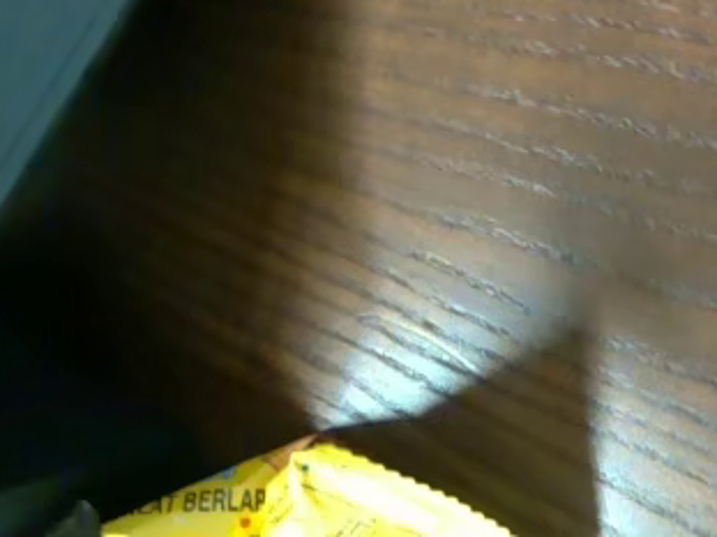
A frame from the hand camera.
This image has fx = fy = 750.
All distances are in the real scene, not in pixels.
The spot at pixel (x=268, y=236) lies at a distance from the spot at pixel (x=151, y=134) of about 5 cm.
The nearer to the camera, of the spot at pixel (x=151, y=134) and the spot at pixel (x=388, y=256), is the spot at pixel (x=388, y=256).
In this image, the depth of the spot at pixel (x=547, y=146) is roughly 13 cm.
